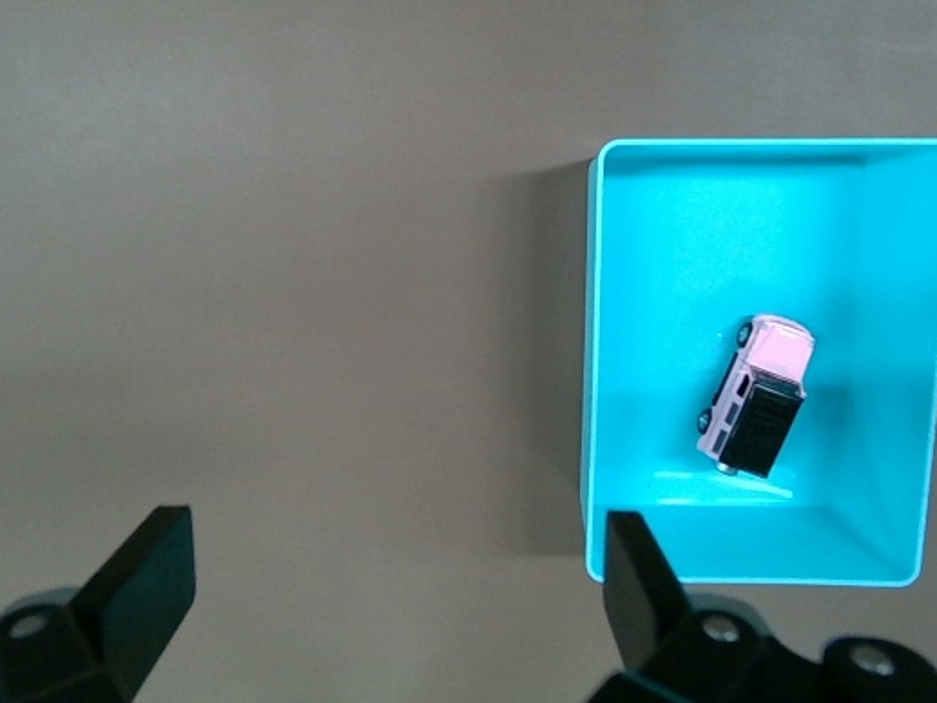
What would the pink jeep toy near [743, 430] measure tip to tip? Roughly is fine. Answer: Approx. 13 cm
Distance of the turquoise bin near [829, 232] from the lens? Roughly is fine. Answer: Approx. 56 cm
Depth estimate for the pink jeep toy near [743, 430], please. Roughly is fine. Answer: Approx. 53 cm
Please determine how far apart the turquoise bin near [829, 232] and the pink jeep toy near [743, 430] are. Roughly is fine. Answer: Approx. 17 cm
